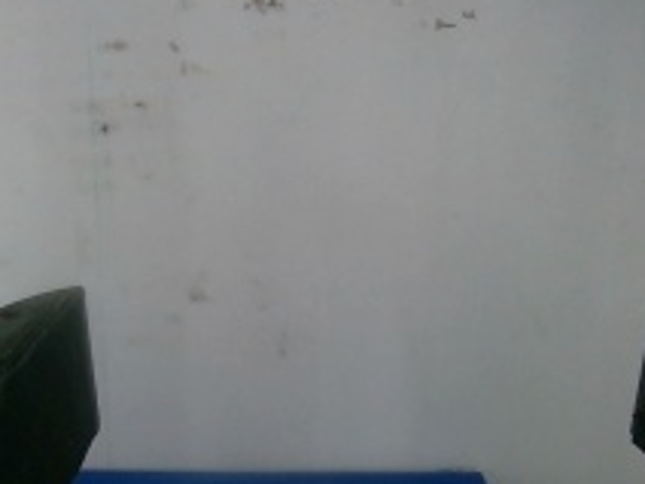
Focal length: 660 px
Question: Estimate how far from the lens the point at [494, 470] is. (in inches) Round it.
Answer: 11 inches.

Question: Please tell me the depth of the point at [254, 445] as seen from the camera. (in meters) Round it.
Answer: 0.28 meters.

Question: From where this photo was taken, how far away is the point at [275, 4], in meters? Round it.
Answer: 0.25 meters.

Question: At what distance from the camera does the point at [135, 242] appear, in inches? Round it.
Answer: 11 inches.

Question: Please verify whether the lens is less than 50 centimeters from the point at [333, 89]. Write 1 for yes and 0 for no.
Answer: 1

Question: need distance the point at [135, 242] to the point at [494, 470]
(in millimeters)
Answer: 179 millimeters.

